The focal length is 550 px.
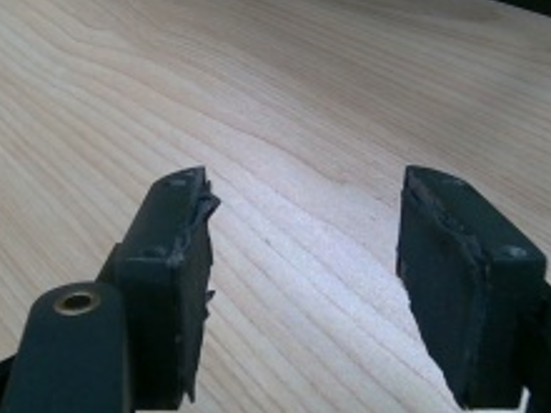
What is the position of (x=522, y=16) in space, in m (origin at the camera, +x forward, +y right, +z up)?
(0.212, 0.097, 0.075)

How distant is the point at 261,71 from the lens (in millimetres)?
231

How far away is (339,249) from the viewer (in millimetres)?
184

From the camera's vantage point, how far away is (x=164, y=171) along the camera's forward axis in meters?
0.218

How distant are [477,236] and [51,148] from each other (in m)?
0.209

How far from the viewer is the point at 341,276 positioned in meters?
0.180

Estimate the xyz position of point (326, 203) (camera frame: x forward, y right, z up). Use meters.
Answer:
(0.193, 0.018, 0.001)

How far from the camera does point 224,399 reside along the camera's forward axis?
0.558 feet

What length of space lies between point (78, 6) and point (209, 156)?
13.7cm

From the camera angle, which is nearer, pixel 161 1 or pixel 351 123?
pixel 351 123

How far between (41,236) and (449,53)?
0.178 metres

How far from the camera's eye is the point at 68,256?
0.686 ft

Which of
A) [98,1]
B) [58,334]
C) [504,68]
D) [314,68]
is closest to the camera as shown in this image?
[58,334]

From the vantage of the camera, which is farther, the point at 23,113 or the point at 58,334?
the point at 23,113

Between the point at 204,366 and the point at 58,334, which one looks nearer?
the point at 58,334

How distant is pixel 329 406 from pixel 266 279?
45 mm

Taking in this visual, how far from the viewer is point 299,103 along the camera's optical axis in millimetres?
218

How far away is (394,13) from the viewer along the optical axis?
0.750 feet

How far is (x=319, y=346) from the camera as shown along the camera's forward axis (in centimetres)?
17.1

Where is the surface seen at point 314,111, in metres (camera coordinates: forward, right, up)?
(0.214, 0.015, 0.038)

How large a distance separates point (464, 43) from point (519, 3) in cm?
2.7

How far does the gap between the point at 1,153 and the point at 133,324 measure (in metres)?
0.206

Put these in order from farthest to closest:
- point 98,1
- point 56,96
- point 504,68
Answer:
point 98,1 > point 56,96 > point 504,68
